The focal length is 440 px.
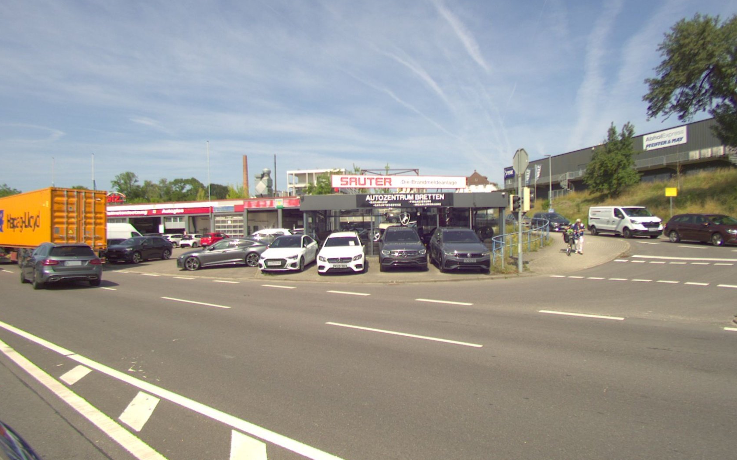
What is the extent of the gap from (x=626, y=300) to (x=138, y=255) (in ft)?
85.8

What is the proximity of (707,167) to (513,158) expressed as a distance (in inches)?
1906

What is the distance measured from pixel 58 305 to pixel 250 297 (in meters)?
4.46

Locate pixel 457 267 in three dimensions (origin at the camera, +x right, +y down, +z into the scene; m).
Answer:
(3.27, 1.34, 16.15)

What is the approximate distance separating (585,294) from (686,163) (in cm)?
5224

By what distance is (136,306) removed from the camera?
10.3m

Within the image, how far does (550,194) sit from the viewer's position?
78055 millimetres

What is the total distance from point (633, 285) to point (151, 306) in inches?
501

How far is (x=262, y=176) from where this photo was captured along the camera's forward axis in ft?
212

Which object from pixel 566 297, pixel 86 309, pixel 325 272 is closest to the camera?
pixel 86 309

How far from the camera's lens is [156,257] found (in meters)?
28.2

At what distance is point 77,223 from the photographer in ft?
66.5

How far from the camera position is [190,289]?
46.5 feet

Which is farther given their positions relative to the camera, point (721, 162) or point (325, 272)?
point (721, 162)

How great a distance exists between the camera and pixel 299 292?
12932mm

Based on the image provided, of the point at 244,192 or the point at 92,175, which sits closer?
the point at 92,175

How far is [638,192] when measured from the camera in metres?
49.9

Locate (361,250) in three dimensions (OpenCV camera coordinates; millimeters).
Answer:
(-280, 813, 17469)

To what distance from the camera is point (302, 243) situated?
752 inches

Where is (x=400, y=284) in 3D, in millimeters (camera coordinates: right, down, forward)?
(1100, 1860, 15124)

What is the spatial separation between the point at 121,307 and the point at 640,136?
6692cm

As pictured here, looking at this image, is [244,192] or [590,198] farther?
[244,192]

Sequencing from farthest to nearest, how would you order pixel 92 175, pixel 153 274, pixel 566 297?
pixel 92 175 → pixel 153 274 → pixel 566 297
